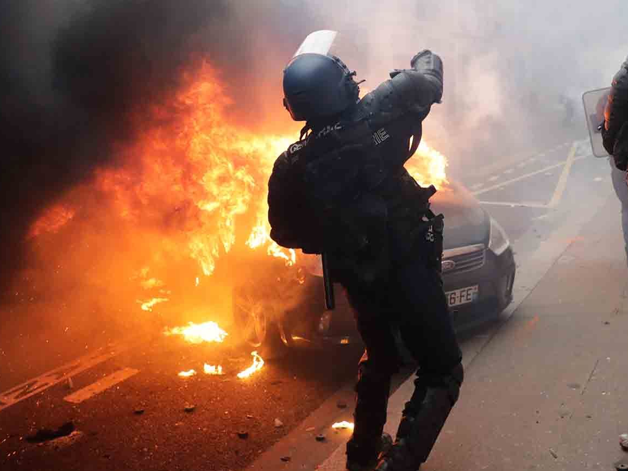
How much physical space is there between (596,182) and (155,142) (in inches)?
350

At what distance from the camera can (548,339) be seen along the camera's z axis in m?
5.29

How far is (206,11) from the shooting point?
28.6 ft

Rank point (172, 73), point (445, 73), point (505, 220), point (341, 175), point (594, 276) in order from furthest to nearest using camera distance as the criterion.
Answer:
1. point (445, 73)
2. point (505, 220)
3. point (172, 73)
4. point (594, 276)
5. point (341, 175)

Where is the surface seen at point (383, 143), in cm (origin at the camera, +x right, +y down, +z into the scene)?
(29, -38, 336)

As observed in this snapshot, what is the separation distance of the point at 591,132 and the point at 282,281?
301cm

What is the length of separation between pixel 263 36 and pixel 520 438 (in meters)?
6.60

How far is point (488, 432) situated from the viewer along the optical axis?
3.94 m

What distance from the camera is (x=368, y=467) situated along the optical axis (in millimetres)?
3749

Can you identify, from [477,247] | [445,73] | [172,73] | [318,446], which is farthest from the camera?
[445,73]

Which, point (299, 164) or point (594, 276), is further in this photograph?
point (594, 276)

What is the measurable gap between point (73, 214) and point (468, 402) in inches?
188

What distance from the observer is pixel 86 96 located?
25.9 ft

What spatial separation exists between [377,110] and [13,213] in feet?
16.7

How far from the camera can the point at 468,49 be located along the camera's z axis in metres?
21.6

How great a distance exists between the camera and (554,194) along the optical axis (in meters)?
13.2

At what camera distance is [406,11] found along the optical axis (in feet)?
55.1

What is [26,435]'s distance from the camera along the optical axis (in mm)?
4811

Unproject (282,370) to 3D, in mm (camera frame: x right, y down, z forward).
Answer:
(-206, 905, 5515)

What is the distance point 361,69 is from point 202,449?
8771 millimetres

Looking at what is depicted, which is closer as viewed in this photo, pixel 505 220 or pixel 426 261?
pixel 426 261

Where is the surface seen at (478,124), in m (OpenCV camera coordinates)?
(4.48, -3.02, 21.83)

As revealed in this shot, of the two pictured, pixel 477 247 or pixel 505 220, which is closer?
pixel 477 247
